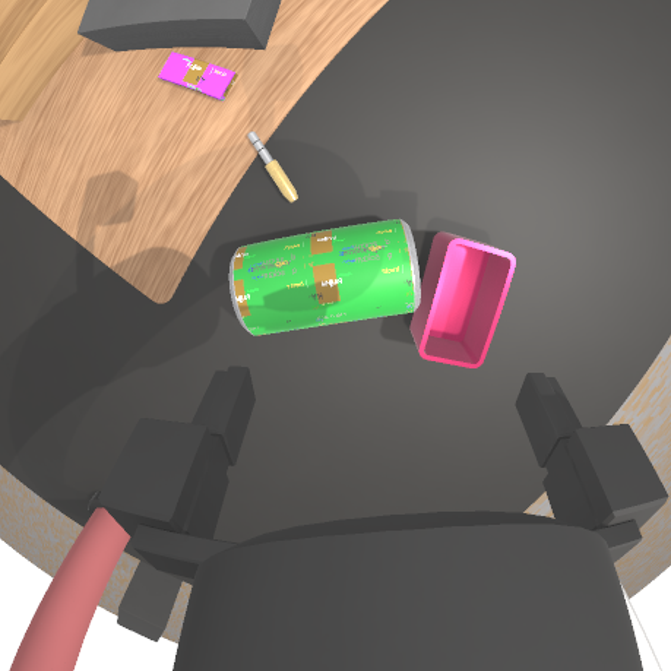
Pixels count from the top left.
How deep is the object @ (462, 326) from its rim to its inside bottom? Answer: ~4.4 centimeters
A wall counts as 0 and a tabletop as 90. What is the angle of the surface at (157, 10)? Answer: ~90 deg
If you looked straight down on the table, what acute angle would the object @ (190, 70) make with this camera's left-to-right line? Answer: ~28 deg
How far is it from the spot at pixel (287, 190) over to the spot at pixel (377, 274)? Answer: ~9.9 centimeters
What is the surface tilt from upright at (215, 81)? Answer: ~90 deg
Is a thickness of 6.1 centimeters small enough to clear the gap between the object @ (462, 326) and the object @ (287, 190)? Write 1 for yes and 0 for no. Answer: 1
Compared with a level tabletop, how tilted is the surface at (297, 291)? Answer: ~1 deg
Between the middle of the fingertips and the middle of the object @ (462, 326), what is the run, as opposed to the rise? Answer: ~7.0 centimeters
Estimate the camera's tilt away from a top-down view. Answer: ~22 deg
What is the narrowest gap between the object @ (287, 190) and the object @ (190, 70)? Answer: ~3.8 centimeters
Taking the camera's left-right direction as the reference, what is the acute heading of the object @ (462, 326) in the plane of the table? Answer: ~79 deg
